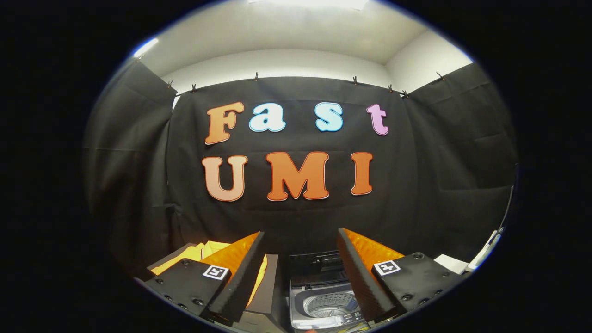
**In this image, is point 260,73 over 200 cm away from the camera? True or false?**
false

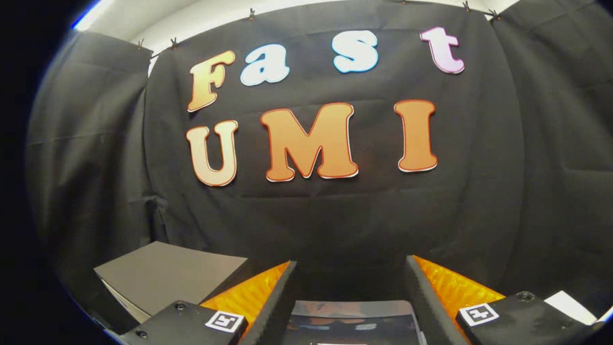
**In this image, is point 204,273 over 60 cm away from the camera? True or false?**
false

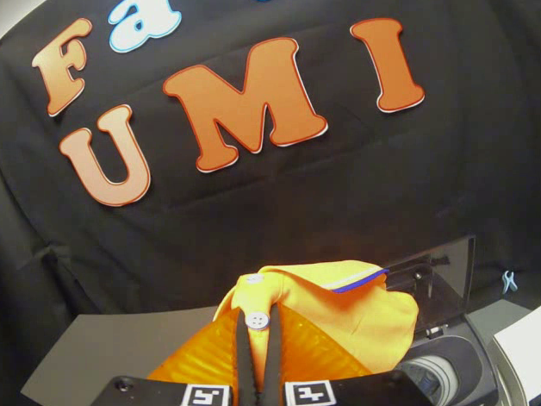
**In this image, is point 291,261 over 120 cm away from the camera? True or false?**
false

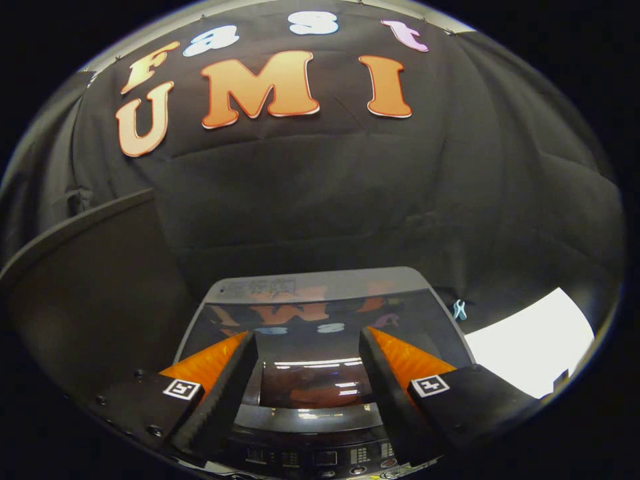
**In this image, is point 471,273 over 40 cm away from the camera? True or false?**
true

